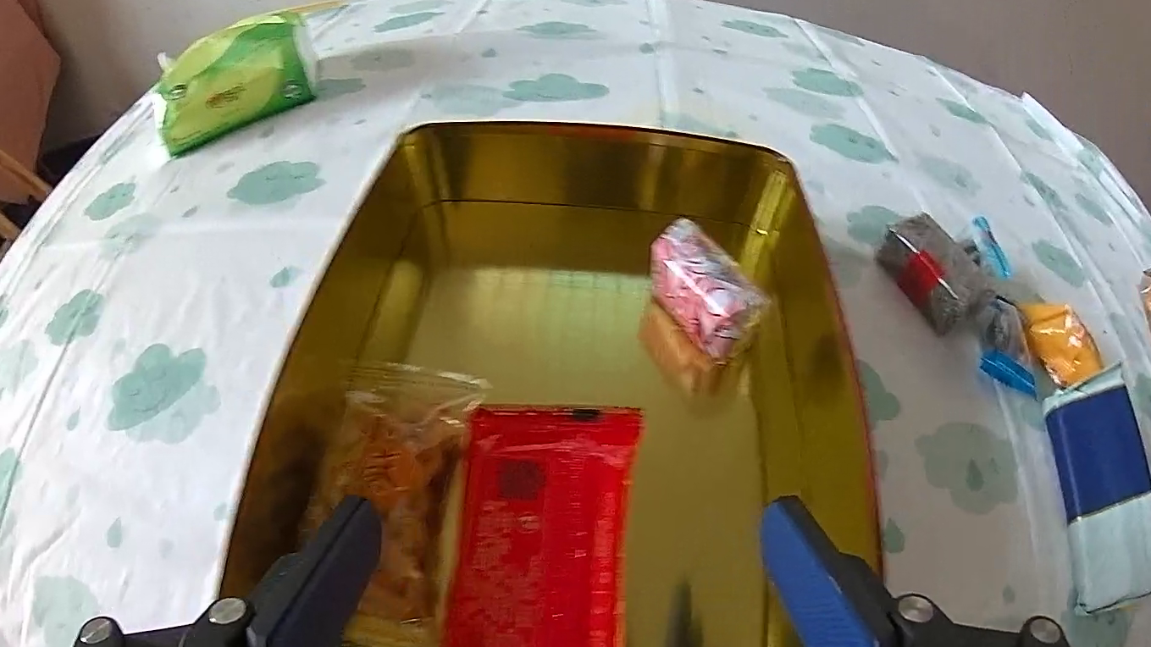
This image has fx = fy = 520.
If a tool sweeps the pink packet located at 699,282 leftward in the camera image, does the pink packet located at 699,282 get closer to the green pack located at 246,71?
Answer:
yes
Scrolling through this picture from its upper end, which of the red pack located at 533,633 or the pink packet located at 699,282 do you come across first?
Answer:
the pink packet
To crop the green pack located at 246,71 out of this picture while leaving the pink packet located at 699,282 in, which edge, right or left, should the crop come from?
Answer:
left
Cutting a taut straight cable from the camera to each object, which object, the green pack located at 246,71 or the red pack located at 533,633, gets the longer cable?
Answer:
the green pack
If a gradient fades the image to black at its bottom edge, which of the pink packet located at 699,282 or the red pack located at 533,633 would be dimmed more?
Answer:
the red pack
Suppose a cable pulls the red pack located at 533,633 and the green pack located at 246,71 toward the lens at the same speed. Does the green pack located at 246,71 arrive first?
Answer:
no
